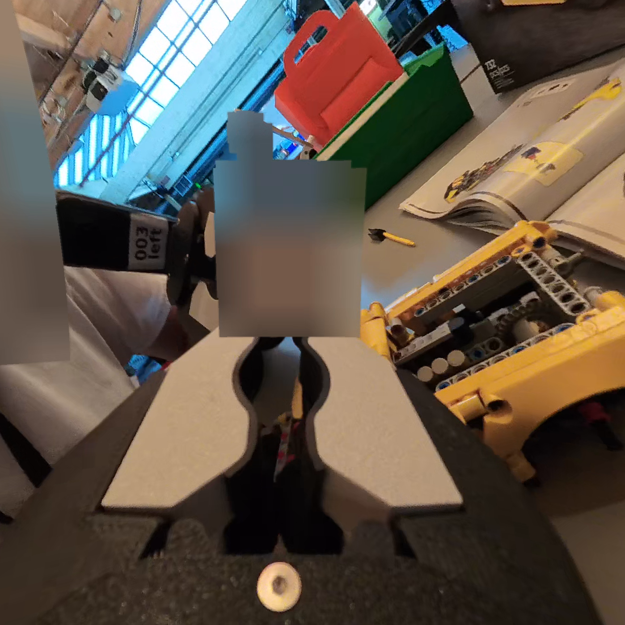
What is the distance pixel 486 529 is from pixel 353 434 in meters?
0.03

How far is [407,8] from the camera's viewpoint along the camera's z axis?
408.2cm

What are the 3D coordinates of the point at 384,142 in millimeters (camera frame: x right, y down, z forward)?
(102, -245, 557)

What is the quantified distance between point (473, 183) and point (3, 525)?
1.593 feet

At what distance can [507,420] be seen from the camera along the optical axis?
0.13m

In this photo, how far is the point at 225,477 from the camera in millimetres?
65

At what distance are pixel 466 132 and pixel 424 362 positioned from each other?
0.46m

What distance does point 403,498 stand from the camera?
0.209 feet

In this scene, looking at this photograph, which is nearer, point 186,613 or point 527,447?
point 186,613

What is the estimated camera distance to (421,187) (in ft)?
1.62

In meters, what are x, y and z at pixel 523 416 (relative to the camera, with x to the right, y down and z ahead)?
(0.074, 0.037, 0.130)

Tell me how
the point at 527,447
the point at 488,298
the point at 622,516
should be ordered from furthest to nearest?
the point at 488,298
the point at 527,447
the point at 622,516

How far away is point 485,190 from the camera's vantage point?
0.28 meters

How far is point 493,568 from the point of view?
5.4cm

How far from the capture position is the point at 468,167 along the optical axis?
42.8cm

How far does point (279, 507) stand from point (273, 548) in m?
0.02

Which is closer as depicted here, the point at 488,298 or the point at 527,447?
the point at 527,447

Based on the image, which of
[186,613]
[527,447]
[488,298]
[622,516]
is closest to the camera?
[186,613]

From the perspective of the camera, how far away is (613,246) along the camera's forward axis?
0.623ft

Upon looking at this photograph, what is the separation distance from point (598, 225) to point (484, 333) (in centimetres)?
8.4

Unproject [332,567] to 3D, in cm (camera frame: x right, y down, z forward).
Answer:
(0.3, 3.7, 4.9)

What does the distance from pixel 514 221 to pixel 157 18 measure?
5647 millimetres
